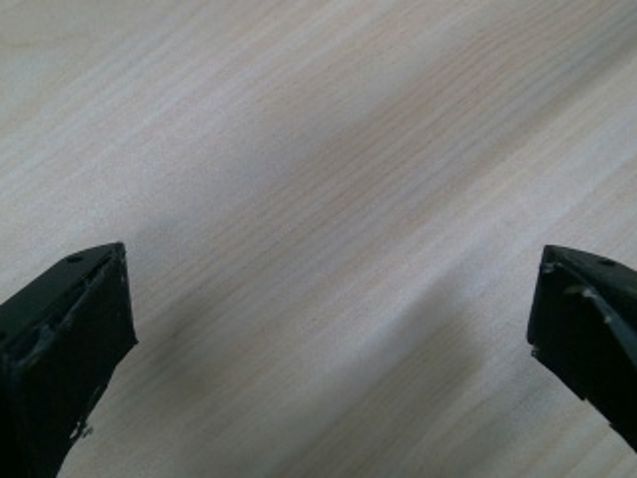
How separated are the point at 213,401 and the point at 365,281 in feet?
0.161

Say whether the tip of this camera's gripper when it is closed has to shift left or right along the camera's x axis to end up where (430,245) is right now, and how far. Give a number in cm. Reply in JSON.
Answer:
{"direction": "right", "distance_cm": 2.8}

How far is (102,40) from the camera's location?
124 millimetres

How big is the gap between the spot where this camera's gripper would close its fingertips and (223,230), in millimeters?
29

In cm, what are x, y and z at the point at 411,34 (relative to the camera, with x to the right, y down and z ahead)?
(2.8, -6.3, 13.4)

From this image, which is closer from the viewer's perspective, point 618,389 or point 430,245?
point 618,389

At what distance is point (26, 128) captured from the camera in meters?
0.117

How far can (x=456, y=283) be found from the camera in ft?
0.388

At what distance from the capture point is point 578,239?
0.125 m

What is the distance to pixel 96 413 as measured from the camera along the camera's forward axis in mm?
103

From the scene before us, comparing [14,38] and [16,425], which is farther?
[14,38]

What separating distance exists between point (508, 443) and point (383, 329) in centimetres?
4.2

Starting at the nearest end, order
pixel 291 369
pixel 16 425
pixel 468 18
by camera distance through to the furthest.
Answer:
1. pixel 16 425
2. pixel 291 369
3. pixel 468 18

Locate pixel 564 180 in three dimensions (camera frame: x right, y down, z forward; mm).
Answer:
(70, -17, 128)

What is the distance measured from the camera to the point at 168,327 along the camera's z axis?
10.8cm

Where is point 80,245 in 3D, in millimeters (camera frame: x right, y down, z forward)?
(-63, 2, 110)

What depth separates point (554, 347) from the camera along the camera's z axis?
8.5 cm

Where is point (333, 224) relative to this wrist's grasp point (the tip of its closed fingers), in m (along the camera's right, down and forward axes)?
(0.002, -0.012, 0.005)

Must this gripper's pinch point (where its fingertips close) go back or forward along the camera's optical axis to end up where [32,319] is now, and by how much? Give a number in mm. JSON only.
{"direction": "back", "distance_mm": 53}

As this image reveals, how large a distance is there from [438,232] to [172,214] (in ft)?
0.239

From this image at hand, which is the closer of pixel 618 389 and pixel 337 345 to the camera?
pixel 618 389

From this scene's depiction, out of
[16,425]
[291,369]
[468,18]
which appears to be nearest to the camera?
[16,425]

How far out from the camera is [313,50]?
130 mm

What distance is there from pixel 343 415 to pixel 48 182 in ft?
0.328

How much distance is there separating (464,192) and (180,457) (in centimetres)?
10.2

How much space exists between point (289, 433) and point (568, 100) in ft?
0.410

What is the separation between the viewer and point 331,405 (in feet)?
0.356
